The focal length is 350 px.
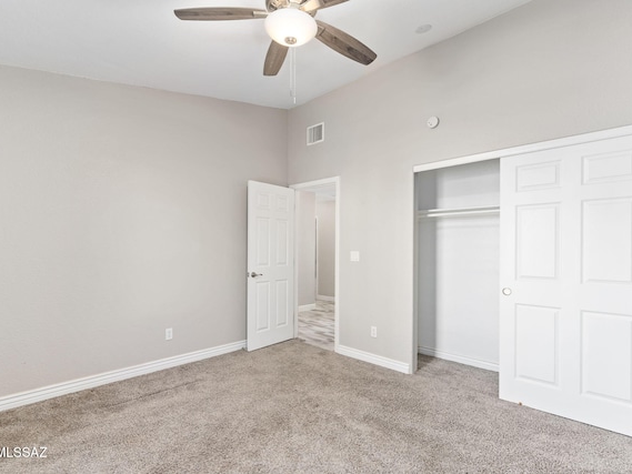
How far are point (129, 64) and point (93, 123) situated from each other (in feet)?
2.23

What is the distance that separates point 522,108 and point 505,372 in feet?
7.20

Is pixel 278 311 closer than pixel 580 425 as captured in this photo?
No

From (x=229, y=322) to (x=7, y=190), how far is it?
256cm

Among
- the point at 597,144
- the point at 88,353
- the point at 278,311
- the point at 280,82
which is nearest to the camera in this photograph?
the point at 597,144

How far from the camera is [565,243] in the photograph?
269cm

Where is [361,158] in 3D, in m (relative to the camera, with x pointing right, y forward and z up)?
(0.52, 4.02, 0.91)

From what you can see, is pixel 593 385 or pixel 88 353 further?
pixel 88 353

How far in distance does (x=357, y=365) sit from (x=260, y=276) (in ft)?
5.23

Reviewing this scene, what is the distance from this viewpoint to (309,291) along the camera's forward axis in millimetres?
7155

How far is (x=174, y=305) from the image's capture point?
3.85 metres

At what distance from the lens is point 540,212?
2.82 metres

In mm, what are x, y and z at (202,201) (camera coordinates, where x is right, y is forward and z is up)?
(-1350, 4072, 422)

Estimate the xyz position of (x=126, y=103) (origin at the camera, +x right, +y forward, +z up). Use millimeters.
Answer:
(-1973, 3531, 1382)

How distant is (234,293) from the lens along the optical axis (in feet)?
14.3

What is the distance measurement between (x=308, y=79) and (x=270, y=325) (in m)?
3.05

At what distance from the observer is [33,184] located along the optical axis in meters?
3.02

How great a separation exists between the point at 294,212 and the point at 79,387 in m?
3.09

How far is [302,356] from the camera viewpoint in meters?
4.10

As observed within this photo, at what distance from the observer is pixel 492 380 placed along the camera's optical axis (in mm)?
3411

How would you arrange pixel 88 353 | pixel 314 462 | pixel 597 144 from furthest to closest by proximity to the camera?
pixel 88 353
pixel 597 144
pixel 314 462

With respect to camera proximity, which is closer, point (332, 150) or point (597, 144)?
point (597, 144)

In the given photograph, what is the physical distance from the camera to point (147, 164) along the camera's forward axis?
3667 mm
